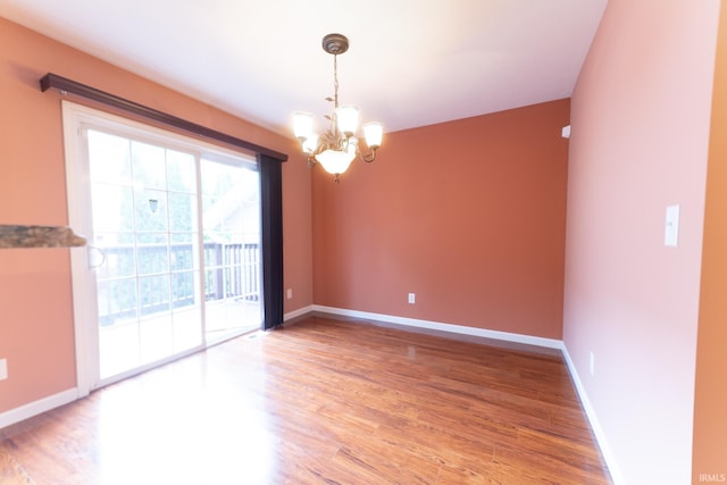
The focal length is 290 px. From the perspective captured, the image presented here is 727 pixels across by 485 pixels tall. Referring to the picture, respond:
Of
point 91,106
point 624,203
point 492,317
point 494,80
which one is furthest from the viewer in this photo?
point 492,317

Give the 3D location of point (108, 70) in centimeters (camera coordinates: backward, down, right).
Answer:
(-214, -128, -190)

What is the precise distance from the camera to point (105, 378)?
87.0 inches

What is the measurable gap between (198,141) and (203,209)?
657 mm

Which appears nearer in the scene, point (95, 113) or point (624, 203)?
point (624, 203)

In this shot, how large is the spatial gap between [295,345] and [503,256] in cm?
242

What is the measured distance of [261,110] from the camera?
3037mm

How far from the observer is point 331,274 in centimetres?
421

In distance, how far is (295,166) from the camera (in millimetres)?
3930

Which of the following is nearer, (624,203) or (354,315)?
(624,203)

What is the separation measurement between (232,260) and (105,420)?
70.7 inches

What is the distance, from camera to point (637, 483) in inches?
44.6

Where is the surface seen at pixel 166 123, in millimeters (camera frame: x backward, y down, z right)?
(-2447, -1014, -1676)

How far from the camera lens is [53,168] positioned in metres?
1.90

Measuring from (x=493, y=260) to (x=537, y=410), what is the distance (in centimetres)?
157

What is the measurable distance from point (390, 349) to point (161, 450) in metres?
1.94

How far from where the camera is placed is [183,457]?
5.01 feet

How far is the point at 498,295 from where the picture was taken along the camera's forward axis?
3.16 m

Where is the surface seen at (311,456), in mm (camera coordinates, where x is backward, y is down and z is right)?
(-1539, 1142, -276)

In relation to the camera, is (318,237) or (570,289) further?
(318,237)

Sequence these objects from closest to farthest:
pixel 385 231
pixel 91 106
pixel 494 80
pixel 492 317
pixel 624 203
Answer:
pixel 624 203, pixel 91 106, pixel 494 80, pixel 492 317, pixel 385 231

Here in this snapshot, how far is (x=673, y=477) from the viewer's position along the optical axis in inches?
35.0

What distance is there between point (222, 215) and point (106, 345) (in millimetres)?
1509
